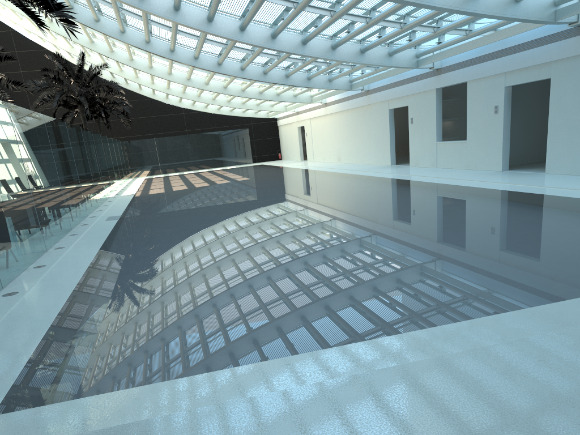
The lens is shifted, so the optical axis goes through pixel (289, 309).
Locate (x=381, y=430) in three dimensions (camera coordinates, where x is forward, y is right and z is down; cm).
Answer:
(266, 49, 65)

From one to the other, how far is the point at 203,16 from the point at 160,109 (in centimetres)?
2490

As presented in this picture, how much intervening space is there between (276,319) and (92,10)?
58.7 feet

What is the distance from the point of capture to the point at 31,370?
409 centimetres

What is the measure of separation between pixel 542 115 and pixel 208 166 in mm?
27130

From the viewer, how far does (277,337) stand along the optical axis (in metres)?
4.18

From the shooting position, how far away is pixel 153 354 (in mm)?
4129

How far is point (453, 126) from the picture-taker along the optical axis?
1898 cm

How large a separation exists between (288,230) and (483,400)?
665cm

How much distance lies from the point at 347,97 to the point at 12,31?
24.9 meters

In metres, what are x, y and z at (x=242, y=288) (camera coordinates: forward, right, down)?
(5.75, -0.55, -0.25)

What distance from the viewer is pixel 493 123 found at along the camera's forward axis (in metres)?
14.3

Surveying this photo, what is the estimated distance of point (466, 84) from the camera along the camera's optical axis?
18.6 metres

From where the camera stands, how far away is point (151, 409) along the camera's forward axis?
10.5ft

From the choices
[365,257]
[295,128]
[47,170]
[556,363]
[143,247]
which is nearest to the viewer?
[556,363]

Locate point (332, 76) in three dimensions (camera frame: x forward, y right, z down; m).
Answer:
(20.98, 1.79, -9.89)

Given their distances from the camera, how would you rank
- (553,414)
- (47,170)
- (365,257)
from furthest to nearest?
(47,170)
(365,257)
(553,414)

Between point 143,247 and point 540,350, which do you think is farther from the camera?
point 143,247

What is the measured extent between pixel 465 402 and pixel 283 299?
8.70ft

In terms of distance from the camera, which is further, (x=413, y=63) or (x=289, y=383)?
(x=413, y=63)

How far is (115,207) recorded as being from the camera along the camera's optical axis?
1689 centimetres

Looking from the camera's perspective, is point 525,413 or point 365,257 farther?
point 365,257

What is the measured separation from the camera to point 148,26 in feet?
55.6
